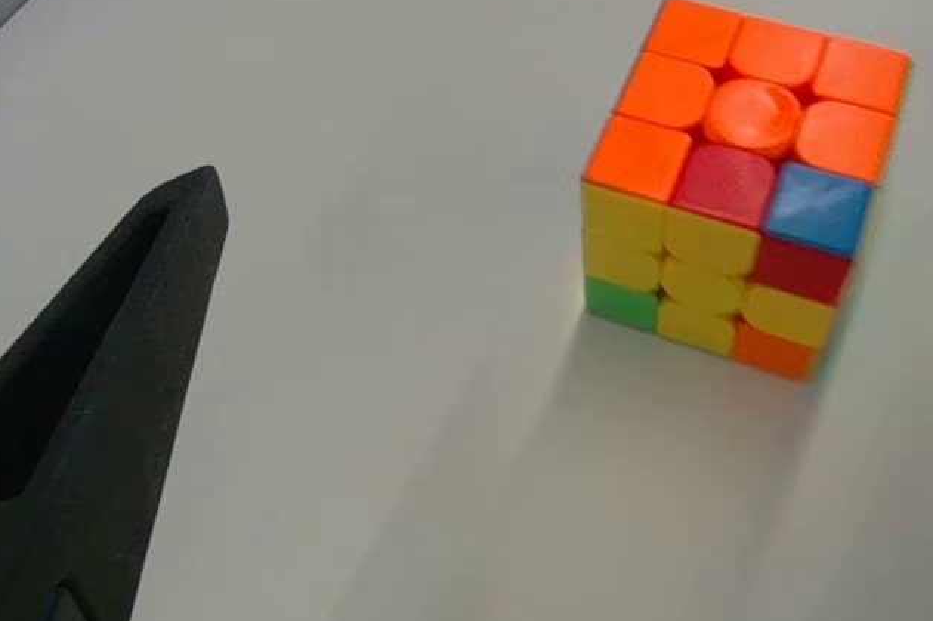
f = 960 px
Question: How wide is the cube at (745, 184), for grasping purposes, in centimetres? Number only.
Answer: 5.5

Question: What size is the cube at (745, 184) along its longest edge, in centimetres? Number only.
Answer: 7.7

